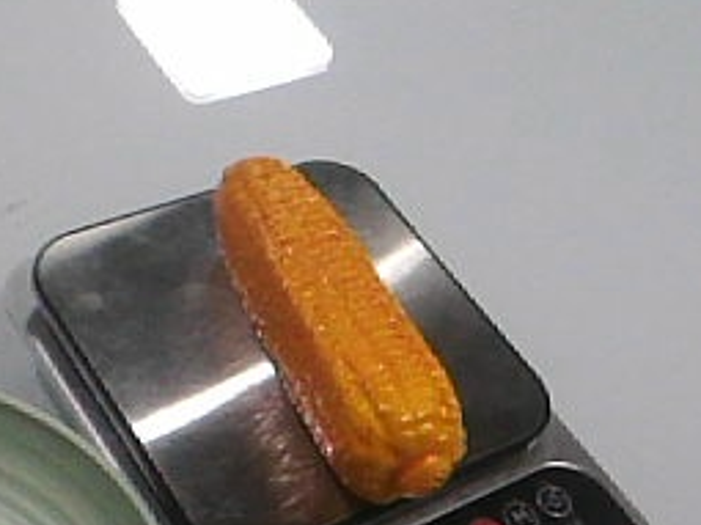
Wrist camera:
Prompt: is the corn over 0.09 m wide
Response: No

